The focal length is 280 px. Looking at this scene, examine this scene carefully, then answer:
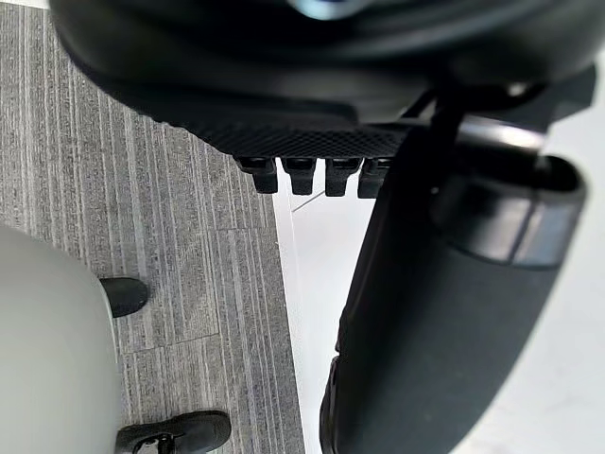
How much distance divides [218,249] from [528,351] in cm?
52.8

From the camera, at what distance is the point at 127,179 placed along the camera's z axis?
53.4 centimetres

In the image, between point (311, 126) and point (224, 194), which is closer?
point (311, 126)

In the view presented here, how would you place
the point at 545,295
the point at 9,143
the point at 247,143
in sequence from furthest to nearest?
1. the point at 9,143
2. the point at 247,143
3. the point at 545,295

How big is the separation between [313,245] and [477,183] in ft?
1.528

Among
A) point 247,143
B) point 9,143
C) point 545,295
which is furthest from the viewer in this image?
point 9,143

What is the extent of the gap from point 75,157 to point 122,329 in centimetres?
31.9

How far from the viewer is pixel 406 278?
0.151ft

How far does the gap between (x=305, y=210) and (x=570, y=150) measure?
382 mm

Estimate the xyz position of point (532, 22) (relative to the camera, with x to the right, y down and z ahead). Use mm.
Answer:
(30, -31, 39)

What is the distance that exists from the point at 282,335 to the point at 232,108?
2.042ft

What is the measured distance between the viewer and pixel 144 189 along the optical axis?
0.545m

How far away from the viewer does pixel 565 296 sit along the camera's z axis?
192mm

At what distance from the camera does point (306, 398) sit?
583mm

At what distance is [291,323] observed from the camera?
61.9 centimetres

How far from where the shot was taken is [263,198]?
0.649 meters

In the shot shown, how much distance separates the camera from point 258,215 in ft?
2.098

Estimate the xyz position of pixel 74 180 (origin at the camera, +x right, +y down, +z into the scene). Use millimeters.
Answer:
(-428, -106, 500)

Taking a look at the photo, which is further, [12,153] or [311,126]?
[12,153]

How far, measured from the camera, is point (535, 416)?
0.701 ft

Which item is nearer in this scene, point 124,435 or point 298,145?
point 298,145

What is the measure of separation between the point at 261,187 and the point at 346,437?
11.9cm

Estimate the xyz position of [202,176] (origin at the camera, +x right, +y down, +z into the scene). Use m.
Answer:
(-0.238, -0.135, 0.596)
